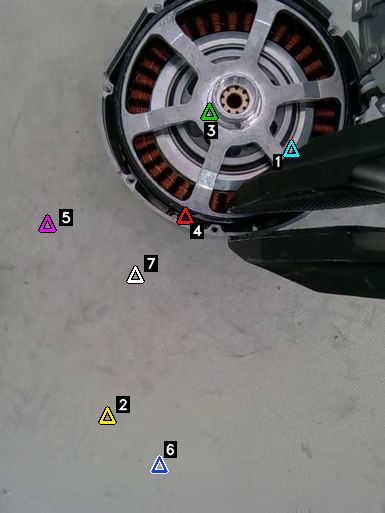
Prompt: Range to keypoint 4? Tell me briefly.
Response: Approximately 4.3 inches.

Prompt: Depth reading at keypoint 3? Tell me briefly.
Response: Close to 3.9 inches.

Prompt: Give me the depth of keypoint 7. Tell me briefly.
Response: About 6.4 inches.

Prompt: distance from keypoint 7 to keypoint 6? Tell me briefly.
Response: 4.0 inches

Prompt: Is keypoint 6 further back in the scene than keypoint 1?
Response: Yes.

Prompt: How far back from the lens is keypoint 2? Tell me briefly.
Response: 6.7 inches, roughly.

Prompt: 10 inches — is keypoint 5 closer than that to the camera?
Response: Yes.

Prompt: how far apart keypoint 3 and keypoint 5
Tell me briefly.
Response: About 4.3 inches apart.

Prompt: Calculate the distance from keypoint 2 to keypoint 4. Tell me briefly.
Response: Straight line: 4.9 inches.

